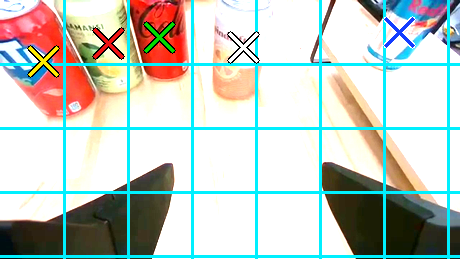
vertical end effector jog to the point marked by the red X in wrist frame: 5.7 cm up
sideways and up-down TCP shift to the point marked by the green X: 9.2 cm left, 6.3 cm up
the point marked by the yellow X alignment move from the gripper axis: 18.7 cm left, 4.1 cm up
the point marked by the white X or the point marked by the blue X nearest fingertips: The point marked by the white X
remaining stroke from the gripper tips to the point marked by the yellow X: 13.4 cm
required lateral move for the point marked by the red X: Left
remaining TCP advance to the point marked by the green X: 20.0 cm
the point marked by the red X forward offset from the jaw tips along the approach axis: 17.4 cm
